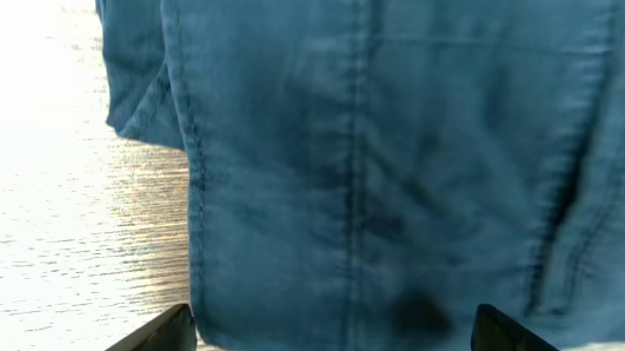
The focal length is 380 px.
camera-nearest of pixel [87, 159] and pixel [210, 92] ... Pixel [210, 92]
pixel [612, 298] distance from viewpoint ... 10.7 centimetres
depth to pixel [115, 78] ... 8.8 centimetres
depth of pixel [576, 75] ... 8.2 centimetres
